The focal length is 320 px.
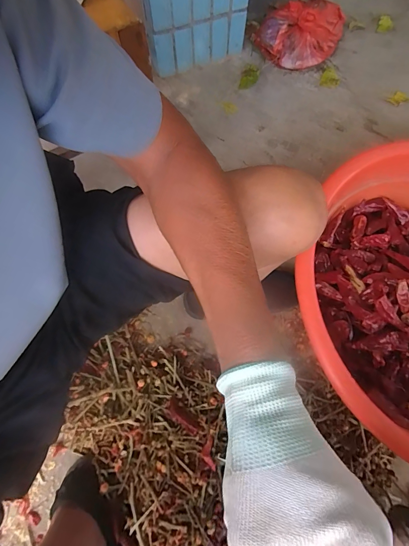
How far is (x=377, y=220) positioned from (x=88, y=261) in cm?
61.4

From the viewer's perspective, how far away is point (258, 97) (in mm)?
834

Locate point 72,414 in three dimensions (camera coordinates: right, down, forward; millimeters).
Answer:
(-241, 248, 667)

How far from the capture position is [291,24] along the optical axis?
2.562ft

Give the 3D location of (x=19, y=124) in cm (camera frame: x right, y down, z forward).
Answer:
(-11.7, -9.6, 19.8)

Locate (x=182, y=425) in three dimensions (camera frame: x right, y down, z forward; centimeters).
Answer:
(-3.4, 25.2, 61.3)

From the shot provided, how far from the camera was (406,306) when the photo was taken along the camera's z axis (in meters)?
0.56

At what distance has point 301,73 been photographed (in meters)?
0.84

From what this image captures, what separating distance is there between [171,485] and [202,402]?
126 millimetres

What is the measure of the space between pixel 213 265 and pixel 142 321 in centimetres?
52.8

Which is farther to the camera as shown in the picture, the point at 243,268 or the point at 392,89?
the point at 392,89

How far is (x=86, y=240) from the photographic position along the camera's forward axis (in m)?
0.36

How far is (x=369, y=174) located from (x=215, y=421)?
21.98 inches

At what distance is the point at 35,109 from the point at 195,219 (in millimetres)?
128

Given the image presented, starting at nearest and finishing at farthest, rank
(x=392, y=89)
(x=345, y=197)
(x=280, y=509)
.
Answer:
(x=280, y=509) < (x=345, y=197) < (x=392, y=89)

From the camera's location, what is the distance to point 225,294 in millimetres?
227

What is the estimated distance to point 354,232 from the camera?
66.0cm

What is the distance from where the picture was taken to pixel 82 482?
0.62 metres

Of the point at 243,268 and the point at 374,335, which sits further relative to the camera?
the point at 374,335

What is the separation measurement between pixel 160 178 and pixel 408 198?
68.3 cm

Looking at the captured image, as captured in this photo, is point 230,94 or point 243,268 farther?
point 230,94

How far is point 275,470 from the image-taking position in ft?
0.57

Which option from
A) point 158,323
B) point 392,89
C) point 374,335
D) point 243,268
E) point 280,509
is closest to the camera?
point 280,509
